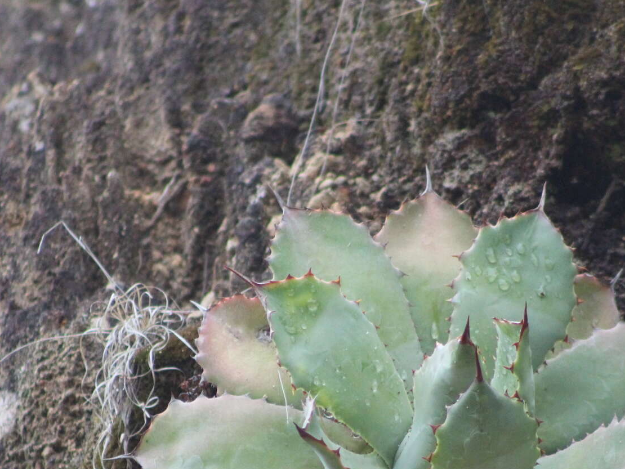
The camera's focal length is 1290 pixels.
range the thick green leaf at [228, 451] to the succulent rosette at [434, 426] ... 11.3 cm
